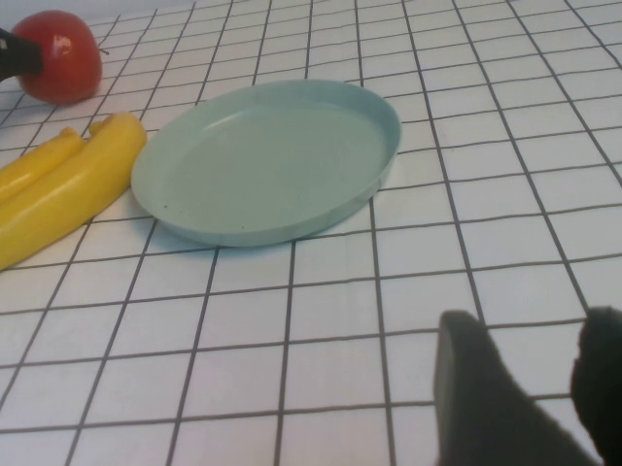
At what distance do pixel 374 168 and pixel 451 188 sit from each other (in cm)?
5.5

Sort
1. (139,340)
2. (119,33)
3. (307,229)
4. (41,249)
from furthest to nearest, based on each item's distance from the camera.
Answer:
1. (119,33)
2. (41,249)
3. (307,229)
4. (139,340)

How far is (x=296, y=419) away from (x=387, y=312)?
3.00 inches

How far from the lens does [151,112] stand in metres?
0.55

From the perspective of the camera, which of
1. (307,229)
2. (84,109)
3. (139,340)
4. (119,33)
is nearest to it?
(139,340)

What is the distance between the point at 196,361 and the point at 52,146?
232 mm

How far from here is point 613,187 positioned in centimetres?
35.4

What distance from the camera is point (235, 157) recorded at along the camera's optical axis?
0.45m

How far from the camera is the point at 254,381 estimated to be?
29.1 centimetres

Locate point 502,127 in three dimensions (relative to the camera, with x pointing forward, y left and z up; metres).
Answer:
(0.425, -0.139, 0.085)

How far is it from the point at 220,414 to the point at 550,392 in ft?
0.49

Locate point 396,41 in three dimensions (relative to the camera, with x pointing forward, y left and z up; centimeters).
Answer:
(57.4, -8.4, 19.8)

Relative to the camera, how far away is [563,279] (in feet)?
1.00

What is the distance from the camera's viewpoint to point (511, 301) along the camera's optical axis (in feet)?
0.99

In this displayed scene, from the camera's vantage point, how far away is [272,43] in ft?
2.05

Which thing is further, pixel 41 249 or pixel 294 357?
pixel 41 249

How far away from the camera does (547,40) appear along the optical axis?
0.52 meters

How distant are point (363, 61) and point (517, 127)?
0.605ft

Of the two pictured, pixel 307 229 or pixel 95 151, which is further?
pixel 95 151

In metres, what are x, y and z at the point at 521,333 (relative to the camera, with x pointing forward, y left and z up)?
(0.285, -0.102, -0.042)

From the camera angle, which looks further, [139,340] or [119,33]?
[119,33]

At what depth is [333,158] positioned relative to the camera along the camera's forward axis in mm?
425

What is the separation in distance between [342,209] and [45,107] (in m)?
0.39
